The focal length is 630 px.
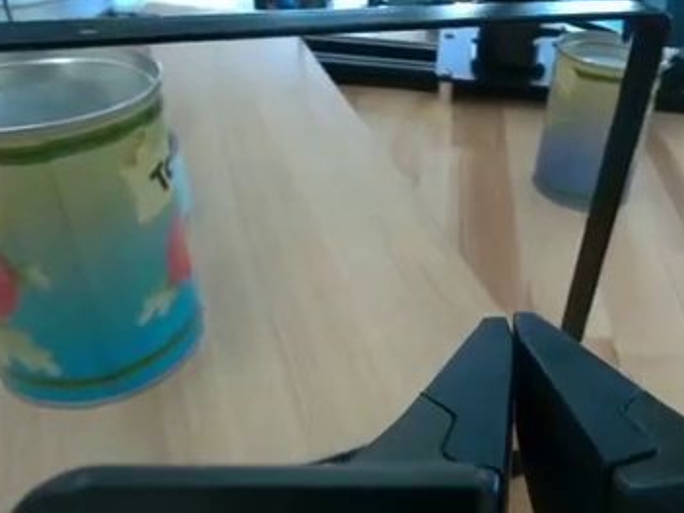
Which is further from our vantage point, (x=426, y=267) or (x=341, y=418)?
(x=426, y=267)

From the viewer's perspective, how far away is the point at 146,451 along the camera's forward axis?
208 mm

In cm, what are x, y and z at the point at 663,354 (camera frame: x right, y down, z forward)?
(15.7, 4.9, 28.9)

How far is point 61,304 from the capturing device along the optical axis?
0.649 feet

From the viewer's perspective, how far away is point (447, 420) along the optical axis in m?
0.067

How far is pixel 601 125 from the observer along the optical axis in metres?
0.354

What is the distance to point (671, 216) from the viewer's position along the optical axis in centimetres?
38.3

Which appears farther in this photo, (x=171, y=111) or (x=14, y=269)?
(x=171, y=111)

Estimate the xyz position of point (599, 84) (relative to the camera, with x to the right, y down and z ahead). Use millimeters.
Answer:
(149, -100, 344)

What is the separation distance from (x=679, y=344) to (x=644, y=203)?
0.135 meters

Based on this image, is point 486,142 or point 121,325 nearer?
point 121,325

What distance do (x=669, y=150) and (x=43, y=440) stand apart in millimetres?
445

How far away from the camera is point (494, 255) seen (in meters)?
0.355

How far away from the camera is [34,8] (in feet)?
9.943

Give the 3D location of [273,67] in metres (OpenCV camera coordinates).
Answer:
(-0.048, -0.138, 0.466)

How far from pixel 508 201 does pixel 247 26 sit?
30.3 cm

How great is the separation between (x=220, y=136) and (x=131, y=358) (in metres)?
0.189

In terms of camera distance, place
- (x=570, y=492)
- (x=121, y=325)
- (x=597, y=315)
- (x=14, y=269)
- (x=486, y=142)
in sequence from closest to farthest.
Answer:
(x=570, y=492) → (x=14, y=269) → (x=121, y=325) → (x=597, y=315) → (x=486, y=142)

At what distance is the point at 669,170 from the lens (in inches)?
16.99

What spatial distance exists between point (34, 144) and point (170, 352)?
8.7cm

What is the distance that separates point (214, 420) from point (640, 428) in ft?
0.569

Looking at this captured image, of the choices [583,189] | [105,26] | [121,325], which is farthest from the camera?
[583,189]

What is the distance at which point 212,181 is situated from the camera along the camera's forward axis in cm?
33.6
